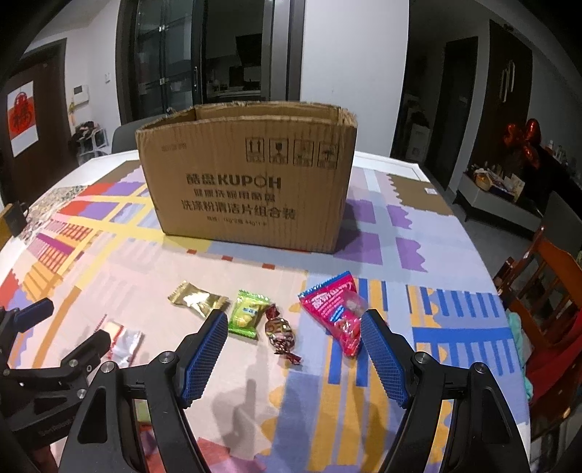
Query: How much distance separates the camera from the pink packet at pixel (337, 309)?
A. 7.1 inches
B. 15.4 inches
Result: A.
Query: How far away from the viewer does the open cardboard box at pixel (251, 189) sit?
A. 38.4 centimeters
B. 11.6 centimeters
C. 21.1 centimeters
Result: C.
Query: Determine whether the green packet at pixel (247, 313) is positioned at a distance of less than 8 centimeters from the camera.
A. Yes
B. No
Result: B.
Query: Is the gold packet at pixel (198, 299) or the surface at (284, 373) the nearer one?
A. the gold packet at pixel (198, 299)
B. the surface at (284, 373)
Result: B.
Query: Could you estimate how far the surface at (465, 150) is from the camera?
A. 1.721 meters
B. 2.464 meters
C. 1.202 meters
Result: A.
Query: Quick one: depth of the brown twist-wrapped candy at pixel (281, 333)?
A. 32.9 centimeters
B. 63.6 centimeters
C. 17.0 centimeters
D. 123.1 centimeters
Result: C.
